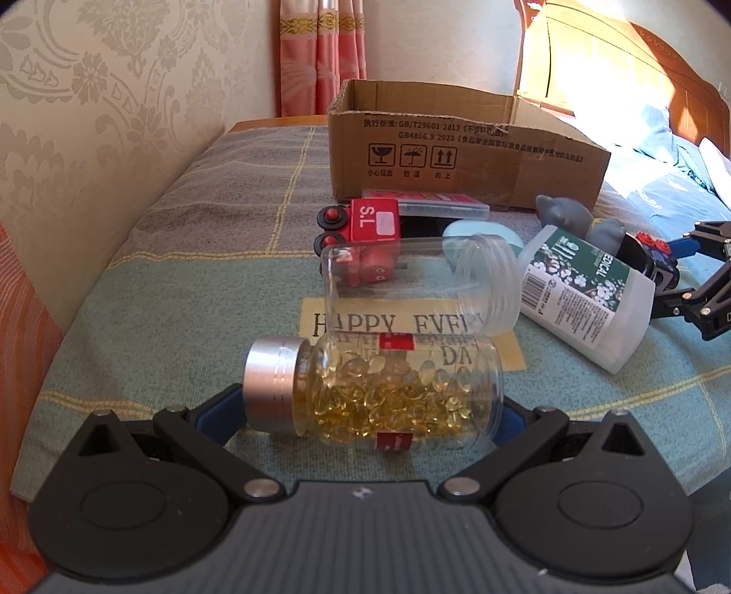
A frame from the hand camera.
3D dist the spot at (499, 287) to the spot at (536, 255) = 38mm
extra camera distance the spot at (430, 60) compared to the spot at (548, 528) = 1125mm
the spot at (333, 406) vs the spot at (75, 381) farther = the spot at (75, 381)
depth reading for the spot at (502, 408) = 107mm
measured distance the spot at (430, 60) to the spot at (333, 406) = 1553mm
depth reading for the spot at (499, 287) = 151mm
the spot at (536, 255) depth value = 166mm
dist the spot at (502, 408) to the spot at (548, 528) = 67mm
